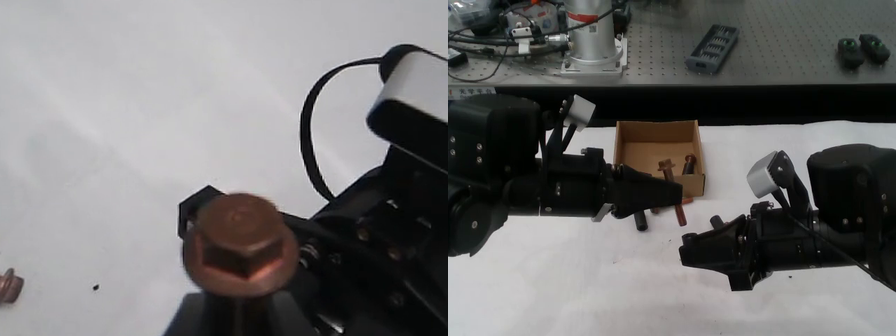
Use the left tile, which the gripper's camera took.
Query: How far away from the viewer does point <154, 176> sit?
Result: Depth: 46.5cm.
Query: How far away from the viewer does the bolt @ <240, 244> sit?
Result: Depth: 9.1cm.
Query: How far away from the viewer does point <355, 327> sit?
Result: Depth: 18.4cm.
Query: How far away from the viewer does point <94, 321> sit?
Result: Depth: 33.3cm.
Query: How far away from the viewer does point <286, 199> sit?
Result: Depth: 60.3cm.
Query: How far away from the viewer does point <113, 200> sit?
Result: Depth: 41.2cm.
